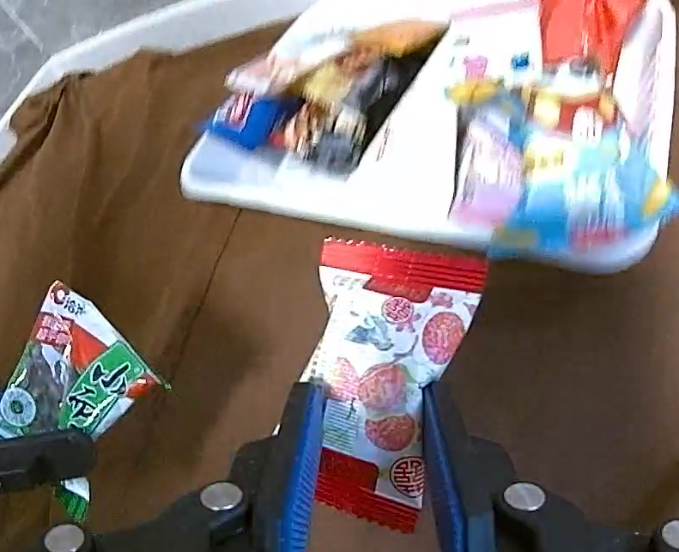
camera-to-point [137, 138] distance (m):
0.437
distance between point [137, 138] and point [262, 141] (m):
0.187
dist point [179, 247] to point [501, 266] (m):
0.210
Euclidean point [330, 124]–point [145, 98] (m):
0.284
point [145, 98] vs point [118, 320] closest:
point [118, 320]
